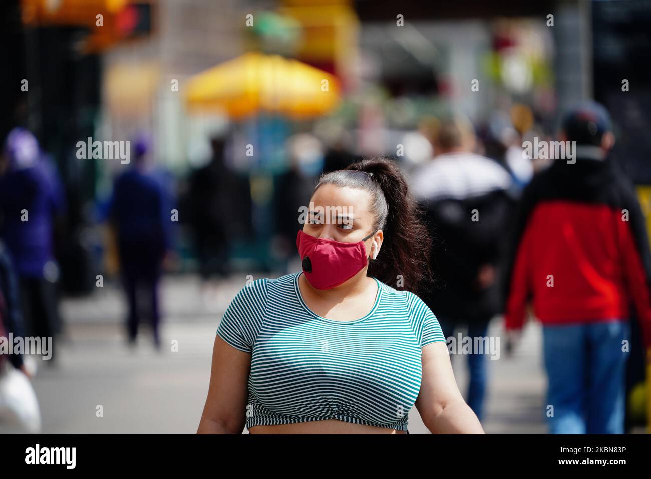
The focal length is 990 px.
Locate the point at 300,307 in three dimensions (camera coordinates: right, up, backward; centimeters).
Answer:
(-7, -19, -276)

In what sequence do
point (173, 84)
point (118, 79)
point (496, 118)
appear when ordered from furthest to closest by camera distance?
point (496, 118), point (118, 79), point (173, 84)

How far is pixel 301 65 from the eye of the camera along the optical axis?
1750 cm

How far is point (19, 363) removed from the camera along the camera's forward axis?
16.4 feet

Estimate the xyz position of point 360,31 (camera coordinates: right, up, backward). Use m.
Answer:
(1.18, 7.03, -33.41)

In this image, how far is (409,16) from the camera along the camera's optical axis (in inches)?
599

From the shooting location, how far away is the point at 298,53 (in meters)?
22.5

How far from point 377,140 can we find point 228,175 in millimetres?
14396

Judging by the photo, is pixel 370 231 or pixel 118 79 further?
pixel 118 79

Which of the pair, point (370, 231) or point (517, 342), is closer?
point (370, 231)

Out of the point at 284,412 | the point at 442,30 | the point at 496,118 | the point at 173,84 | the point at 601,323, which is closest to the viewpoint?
the point at 284,412

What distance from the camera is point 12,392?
4625 millimetres

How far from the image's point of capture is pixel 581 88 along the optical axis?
13.2 meters

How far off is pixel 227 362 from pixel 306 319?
251 mm

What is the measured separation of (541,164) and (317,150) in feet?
23.7

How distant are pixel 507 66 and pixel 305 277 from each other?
40.7m

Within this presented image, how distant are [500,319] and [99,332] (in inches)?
192

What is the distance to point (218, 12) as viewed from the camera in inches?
862

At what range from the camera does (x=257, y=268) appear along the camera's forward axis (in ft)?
53.9

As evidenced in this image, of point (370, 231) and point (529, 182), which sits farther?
point (529, 182)

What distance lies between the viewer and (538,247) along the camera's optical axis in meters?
5.39

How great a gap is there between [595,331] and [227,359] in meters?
2.95

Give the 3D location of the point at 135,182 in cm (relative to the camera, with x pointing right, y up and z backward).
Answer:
(-197, 59, -1023)
